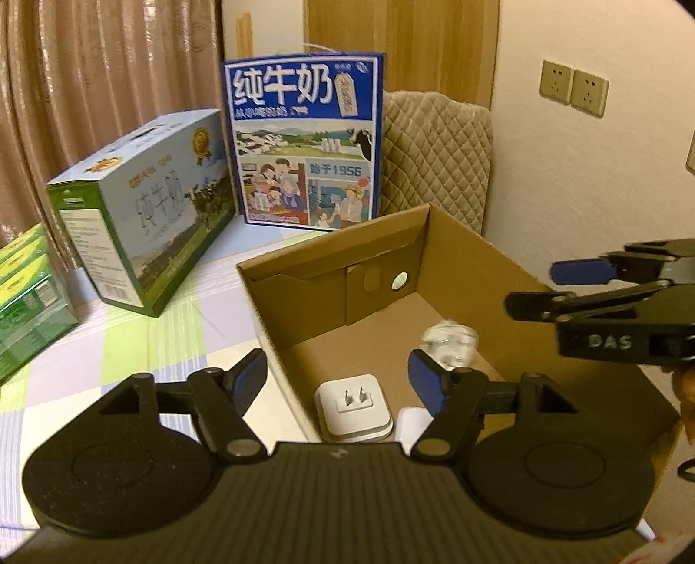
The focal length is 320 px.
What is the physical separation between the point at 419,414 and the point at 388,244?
17.0 centimetres

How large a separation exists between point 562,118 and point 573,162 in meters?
0.103

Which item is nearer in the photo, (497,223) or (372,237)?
(372,237)

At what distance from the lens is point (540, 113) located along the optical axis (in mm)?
578

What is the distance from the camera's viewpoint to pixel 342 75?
35.8cm

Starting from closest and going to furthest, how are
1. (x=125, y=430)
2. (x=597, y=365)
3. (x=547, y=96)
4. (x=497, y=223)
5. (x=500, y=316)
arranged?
(x=125, y=430) → (x=597, y=365) → (x=500, y=316) → (x=547, y=96) → (x=497, y=223)

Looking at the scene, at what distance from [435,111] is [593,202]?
1.330 ft

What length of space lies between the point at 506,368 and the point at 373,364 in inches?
5.72

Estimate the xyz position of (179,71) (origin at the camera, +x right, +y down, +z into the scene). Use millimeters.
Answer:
(-616, -791, 958)

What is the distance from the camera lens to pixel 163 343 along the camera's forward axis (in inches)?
13.78

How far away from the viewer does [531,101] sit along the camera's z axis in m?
0.585

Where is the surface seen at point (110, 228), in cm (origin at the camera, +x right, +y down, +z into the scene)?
(-25.0, -5.2, 28.9)

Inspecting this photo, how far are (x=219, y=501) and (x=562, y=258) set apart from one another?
848 millimetres

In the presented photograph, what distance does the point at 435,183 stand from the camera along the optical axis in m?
0.657

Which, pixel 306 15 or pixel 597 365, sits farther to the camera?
pixel 306 15

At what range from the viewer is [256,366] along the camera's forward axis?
12.1cm

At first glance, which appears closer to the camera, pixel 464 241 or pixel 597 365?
pixel 597 365

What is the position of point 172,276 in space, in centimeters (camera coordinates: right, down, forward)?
(-22.9, 0.0, 40.5)

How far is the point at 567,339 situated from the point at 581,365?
0.464 ft

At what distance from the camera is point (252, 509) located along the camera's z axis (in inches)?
1.68

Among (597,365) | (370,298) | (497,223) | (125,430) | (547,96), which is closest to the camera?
(125,430)

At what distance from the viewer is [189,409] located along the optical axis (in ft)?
0.282

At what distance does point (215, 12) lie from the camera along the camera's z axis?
2.727 feet
